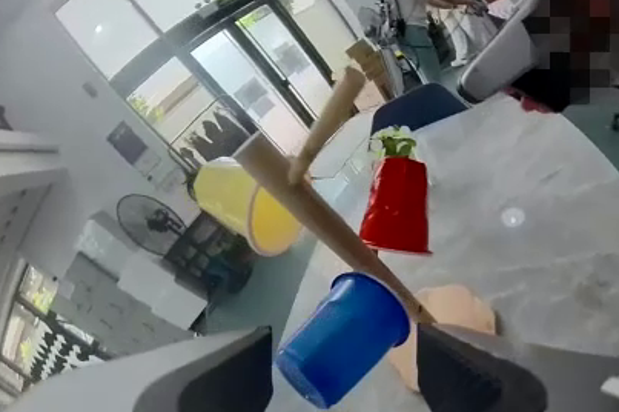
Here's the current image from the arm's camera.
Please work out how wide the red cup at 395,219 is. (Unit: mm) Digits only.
47
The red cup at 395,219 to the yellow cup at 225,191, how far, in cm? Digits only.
12.4
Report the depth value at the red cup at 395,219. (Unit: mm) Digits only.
173
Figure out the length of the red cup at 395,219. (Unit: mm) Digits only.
76
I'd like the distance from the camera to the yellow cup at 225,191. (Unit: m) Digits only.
0.147
